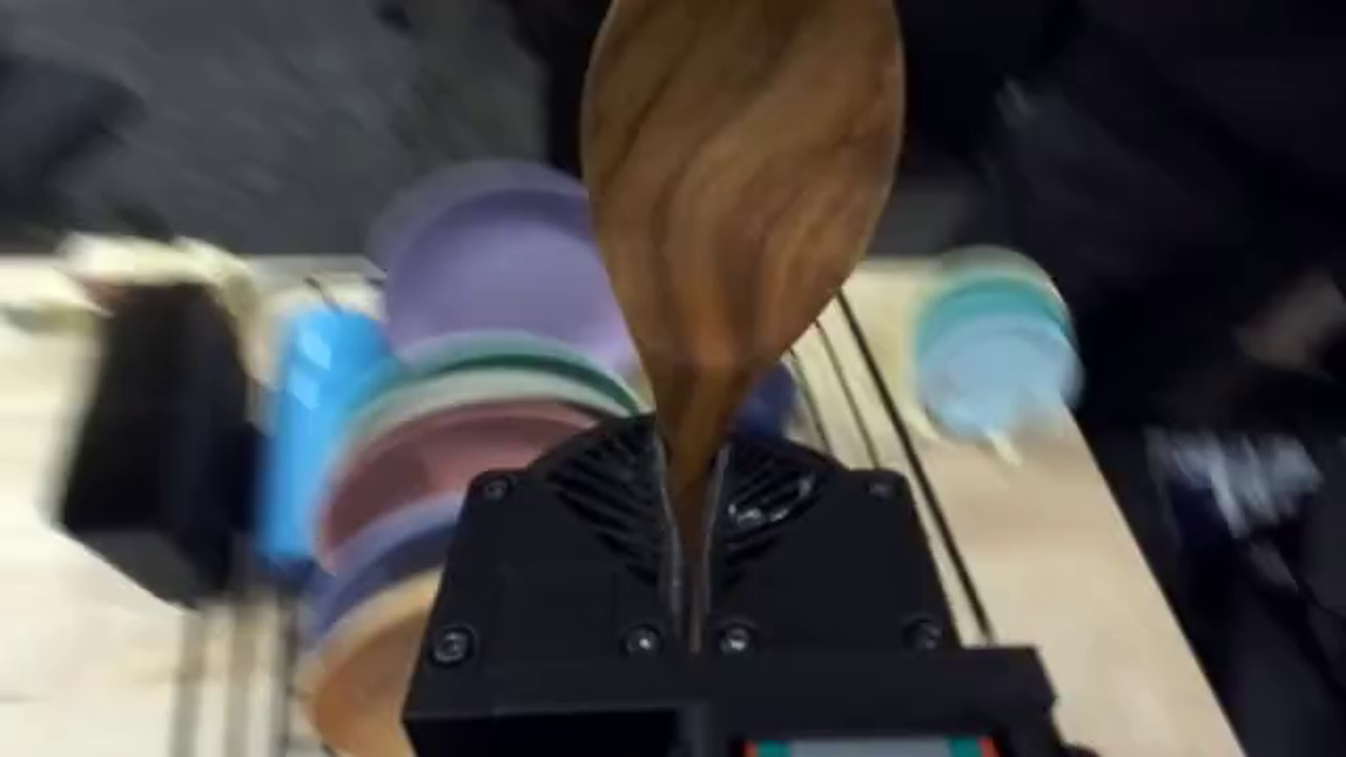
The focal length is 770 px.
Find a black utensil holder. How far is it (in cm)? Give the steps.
Location: (156, 430)
Edge pixels: (136, 583), (208, 291)
Apparent size = sqrt((208 - 136)**2 + (583 - 291)**2) = 301 px
True size ~ 15.6 cm
Depth = focal length * true size / apparent size = 770 * 15.6 / 301 = 39.9 cm
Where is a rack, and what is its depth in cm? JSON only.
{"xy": [913, 455], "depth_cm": 57.9}
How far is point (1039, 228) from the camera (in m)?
0.868
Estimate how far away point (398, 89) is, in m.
2.059
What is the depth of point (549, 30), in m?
1.505
